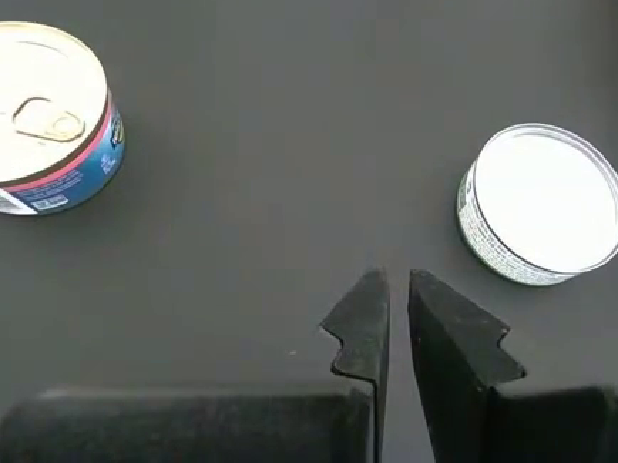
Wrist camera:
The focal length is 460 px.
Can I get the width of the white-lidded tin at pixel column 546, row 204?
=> 85 mm
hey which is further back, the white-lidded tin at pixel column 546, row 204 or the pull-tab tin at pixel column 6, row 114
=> The white-lidded tin
